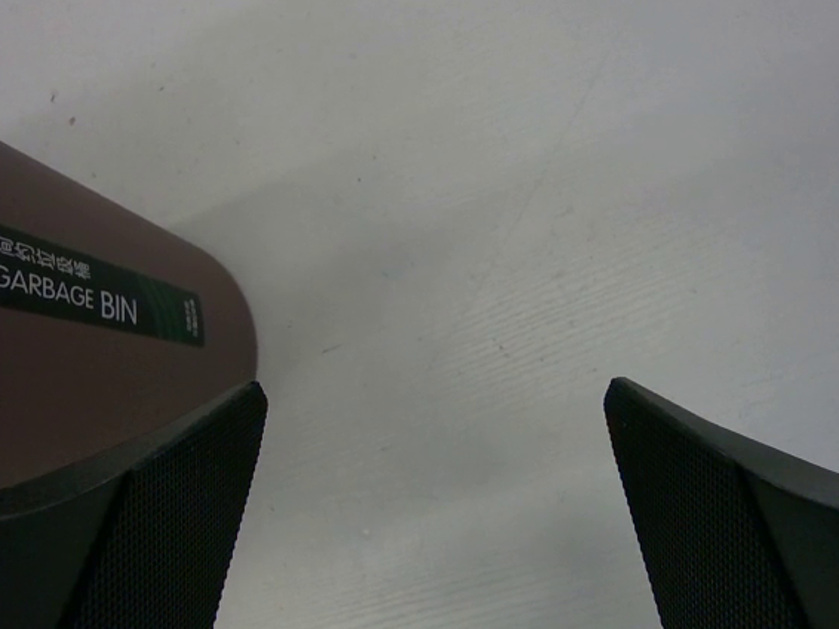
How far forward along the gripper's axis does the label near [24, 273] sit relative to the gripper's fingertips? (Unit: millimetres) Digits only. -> 44
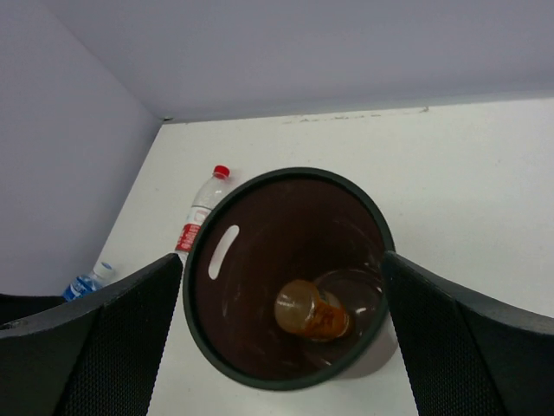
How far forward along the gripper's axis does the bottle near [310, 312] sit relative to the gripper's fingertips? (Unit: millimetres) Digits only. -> 69
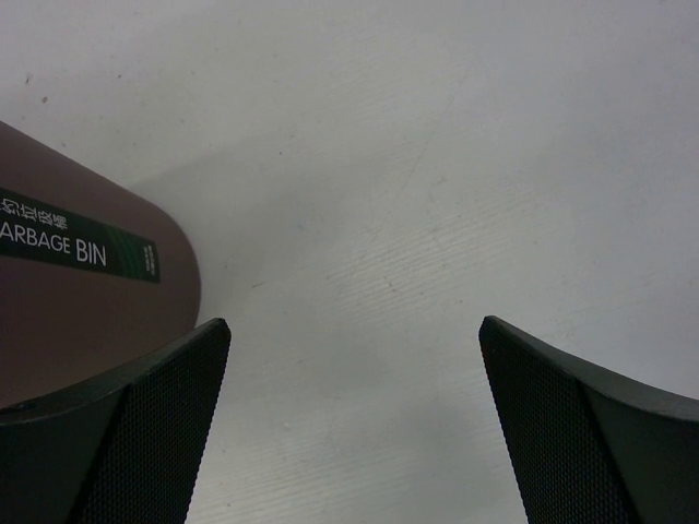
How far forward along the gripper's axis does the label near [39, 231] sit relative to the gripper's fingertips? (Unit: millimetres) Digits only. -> 40
